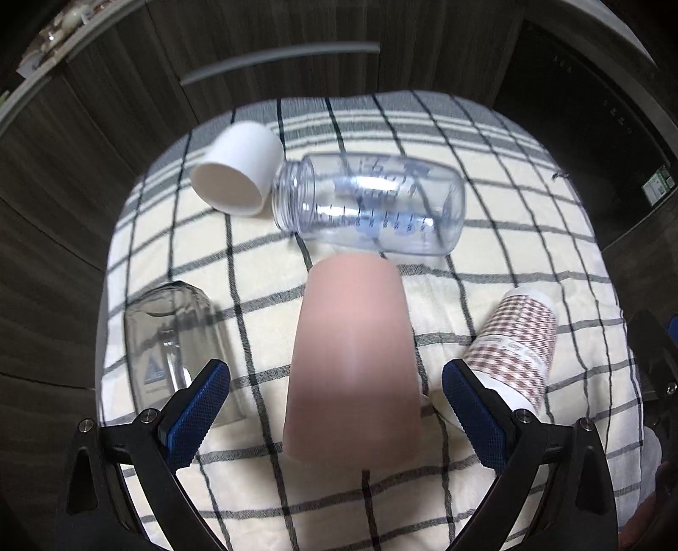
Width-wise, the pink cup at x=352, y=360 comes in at 6cm.
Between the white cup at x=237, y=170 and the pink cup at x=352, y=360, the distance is 15cm.
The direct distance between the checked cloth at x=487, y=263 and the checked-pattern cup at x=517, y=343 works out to 10cm.
